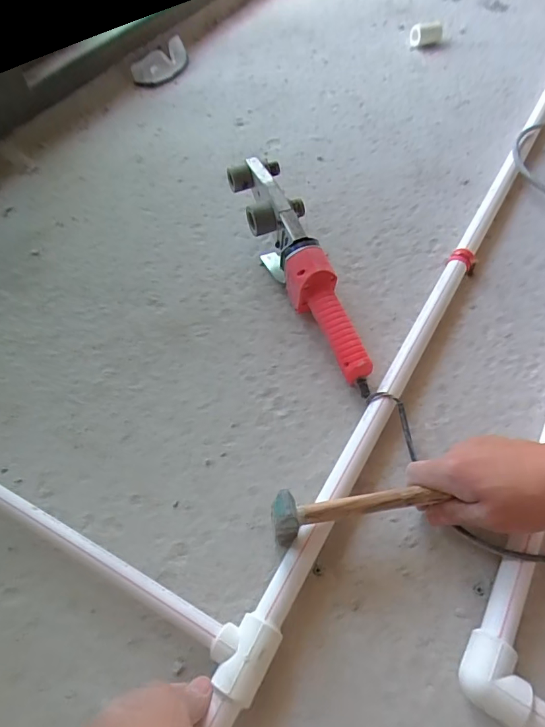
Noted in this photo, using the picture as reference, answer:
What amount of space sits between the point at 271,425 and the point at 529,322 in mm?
356

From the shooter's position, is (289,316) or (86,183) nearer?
(289,316)

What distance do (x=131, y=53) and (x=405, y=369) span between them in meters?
0.859

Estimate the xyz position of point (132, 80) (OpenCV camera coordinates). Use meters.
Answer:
(-0.284, -0.572, 0.904)

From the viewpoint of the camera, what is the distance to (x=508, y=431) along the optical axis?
489 mm

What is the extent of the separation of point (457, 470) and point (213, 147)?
69.1 centimetres

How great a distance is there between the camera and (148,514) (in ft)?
1.497

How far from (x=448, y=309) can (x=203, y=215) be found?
0.394m

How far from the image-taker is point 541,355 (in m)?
0.539

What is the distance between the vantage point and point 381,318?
1.892ft

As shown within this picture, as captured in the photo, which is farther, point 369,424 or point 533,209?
point 533,209

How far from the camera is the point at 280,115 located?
846 mm

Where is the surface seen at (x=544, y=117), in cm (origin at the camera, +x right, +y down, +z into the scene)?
(45.9, -41.5, 75.4)

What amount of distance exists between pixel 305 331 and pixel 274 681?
368 millimetres

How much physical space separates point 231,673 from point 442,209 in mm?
652

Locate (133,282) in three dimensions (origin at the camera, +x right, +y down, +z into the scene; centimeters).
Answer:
(-19.5, -11.4, 62.8)

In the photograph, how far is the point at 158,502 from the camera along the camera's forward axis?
0.463 m

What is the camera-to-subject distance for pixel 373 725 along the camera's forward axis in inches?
14.21

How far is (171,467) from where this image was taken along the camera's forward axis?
1.586ft

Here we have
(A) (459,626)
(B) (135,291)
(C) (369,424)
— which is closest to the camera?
(A) (459,626)

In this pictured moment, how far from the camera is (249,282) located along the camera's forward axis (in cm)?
61.8

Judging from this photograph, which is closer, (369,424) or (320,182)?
(369,424)

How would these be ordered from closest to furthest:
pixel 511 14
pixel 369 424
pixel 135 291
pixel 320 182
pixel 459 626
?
pixel 459 626, pixel 369 424, pixel 135 291, pixel 320 182, pixel 511 14
